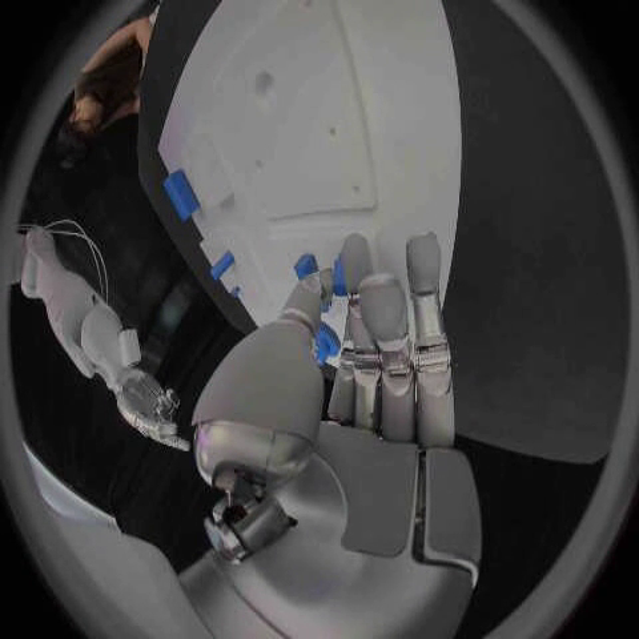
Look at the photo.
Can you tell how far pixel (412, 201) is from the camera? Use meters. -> That's 0.091 meters.
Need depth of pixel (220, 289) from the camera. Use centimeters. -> 48.2 centimeters or so.
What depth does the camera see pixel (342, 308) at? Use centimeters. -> 19.3 centimeters.
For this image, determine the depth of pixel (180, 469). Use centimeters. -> It's about 76.2 centimeters away.
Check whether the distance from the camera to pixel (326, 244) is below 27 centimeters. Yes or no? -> yes
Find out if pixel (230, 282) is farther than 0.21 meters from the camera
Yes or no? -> yes
